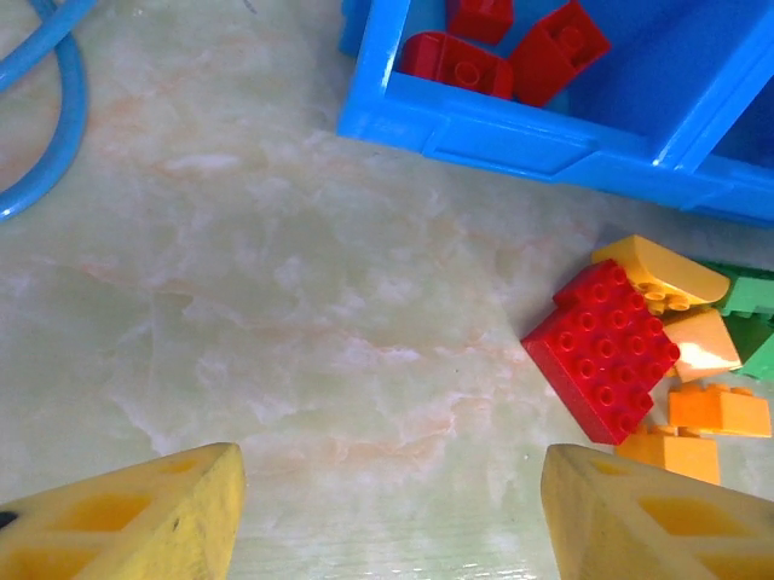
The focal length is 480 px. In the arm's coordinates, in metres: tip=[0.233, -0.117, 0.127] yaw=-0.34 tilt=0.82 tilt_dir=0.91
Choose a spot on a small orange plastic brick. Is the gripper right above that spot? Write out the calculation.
Small orange plastic brick: at (718, 410)
Where the gripper would land: (306, 425)
Error right in the picture ≈ 0.198 m
Error up in the picture ≈ 0.007 m
Picture right, in the arm's axes = (cos(yaw), sin(yaw)) = (cos(-0.34), sin(-0.34)) = (0.943, -0.333)
Picture up, in the arm's axes = (-sin(yaw), cos(yaw)) = (0.333, 0.943)
Move = error right · picture right + error up · picture up = 0.198 · (0.943, -0.333) + 0.007 · (0.333, 0.943) = (0.189, -0.059) m
Target = tip + move = (0.233, -0.117) + (0.189, -0.059) = (0.422, -0.176) m
Distance to move = √(0.189² + (-0.059)²) = 0.198 m
Lined up (within 0.02 m)? 0.198 ≥ 0.02, so no
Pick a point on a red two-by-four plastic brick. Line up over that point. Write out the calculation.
Red two-by-four plastic brick: at (439, 57)
Where the gripper would land: (306, 425)
Error right in the picture ≈ 0.050 m
Error up in the picture ≈ 0.173 m
Picture right, in the arm's axes = (cos(yaw), sin(yaw)) = (cos(-0.34), sin(-0.34)) = (0.943, -0.333)
Picture up, in the arm's axes = (-sin(yaw), cos(yaw)) = (0.333, 0.943)
Move = error right · picture right + error up · picture up = 0.050 · (0.943, -0.333) + 0.173 · (0.333, 0.943) = (0.105, 0.146) m
Target = tip + move = (0.233, -0.117) + (0.105, 0.146) = (0.338, 0.029) m
Distance to move = √(0.105² + 0.146²) = 0.180 m
Lined up before moving (within 0.02 m)? 0.180 ≥ 0.02, so no
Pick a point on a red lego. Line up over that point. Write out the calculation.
Red lego: at (602, 351)
Where the gripper would land: (306, 425)
Error right in the picture ≈ 0.137 m
Error up in the picture ≈ 0.035 m
Picture right, in the arm's axes = (cos(yaw), sin(yaw)) = (cos(-0.34), sin(-0.34)) = (0.943, -0.333)
Picture up, in the arm's axes = (-sin(yaw), cos(yaw)) = (0.333, 0.943)
Move = error right · picture right + error up · picture up = 0.137 · (0.943, -0.333) + 0.035 · (0.333, 0.943) = (0.141, -0.013) m
Target = tip + move = (0.233, -0.117) + (0.141, -0.013) = (0.374, -0.130) m
Distance to move = √(0.141² + (-0.013)²) = 0.142 m
Lined up before moving (within 0.02 m)? 0.142 ≥ 0.02, so no
